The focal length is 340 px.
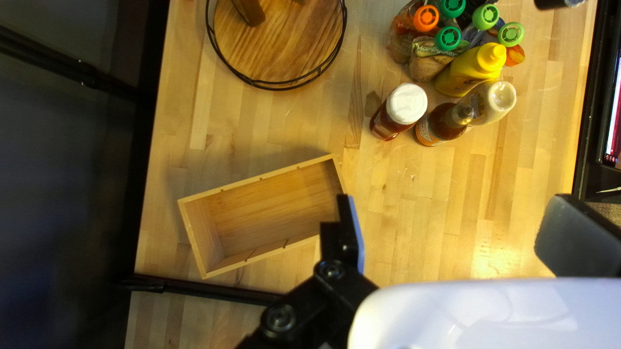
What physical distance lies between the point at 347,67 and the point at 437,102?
0.17 metres

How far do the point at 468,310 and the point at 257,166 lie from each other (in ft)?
1.86

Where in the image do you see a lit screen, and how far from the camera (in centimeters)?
(615,133), 58.4 centimeters

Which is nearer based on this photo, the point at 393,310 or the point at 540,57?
the point at 393,310

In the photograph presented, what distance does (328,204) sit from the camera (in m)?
0.61

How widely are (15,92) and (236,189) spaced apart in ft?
1.20

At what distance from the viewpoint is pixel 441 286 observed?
0.261ft

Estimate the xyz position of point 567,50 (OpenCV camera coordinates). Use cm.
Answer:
(46.1, -23.3, 60.3)

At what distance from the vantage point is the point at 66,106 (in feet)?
2.04

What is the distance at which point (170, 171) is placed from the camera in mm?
628

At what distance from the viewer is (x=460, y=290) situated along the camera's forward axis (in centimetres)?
7.8

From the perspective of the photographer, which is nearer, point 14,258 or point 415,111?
point 415,111

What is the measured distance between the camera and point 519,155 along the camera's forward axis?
23.84 inches

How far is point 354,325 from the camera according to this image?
0.250ft

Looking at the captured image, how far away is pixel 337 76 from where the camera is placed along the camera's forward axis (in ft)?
2.02

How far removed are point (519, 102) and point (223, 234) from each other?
1.905 feet

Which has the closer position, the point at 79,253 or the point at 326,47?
the point at 326,47

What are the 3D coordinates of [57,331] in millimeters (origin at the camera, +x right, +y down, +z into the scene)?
(-480, 288, 647)
